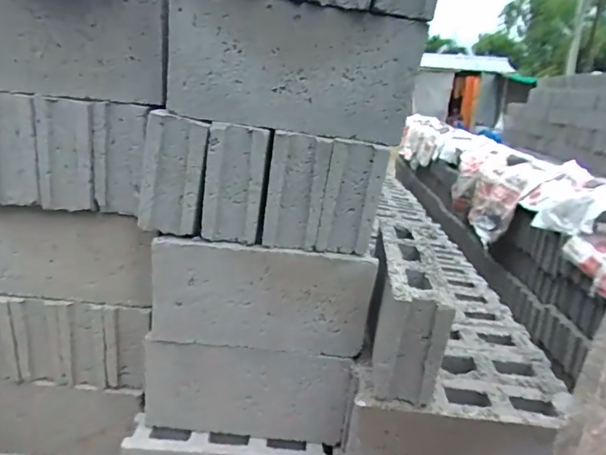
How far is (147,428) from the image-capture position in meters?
0.915

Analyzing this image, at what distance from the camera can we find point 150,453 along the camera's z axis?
2.853ft

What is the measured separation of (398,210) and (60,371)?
1.427 metres

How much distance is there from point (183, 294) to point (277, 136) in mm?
331

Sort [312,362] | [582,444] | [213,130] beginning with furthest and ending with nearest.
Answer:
1. [312,362]
2. [213,130]
3. [582,444]

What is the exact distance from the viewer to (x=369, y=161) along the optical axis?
75.1 centimetres

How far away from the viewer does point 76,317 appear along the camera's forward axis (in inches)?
36.87

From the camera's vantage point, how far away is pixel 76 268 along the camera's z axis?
2.977 ft

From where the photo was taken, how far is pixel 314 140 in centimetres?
74.5

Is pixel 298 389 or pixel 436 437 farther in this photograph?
pixel 298 389

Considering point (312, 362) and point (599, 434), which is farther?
point (312, 362)

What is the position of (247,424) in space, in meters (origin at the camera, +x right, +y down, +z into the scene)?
(-0.113, 0.400, 0.909)

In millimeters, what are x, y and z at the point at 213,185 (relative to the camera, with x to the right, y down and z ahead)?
(-154, -72, 767)

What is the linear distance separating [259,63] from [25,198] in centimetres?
50.5

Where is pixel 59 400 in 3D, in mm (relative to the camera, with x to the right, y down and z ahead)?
(-540, 383, 996)

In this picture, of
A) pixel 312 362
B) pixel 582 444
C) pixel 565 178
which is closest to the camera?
pixel 582 444

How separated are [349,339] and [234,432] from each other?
312mm

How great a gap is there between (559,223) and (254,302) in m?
2.039

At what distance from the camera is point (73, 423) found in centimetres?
101.4

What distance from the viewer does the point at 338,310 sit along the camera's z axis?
32.71 inches

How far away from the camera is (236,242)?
79.4 centimetres

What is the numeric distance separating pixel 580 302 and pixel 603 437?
202.5cm

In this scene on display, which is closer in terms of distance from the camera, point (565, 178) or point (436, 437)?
point (436, 437)
